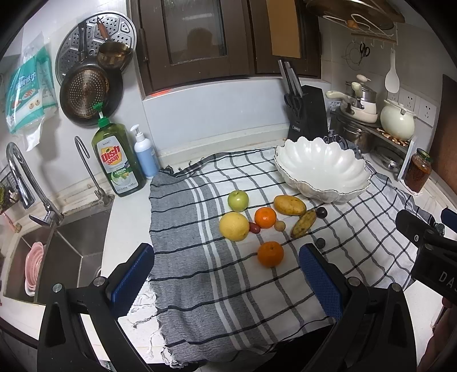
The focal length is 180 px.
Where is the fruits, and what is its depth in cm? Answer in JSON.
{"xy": [265, 217], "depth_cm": 34.7}
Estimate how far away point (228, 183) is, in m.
0.49
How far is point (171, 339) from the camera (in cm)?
20.0
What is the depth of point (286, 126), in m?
0.66
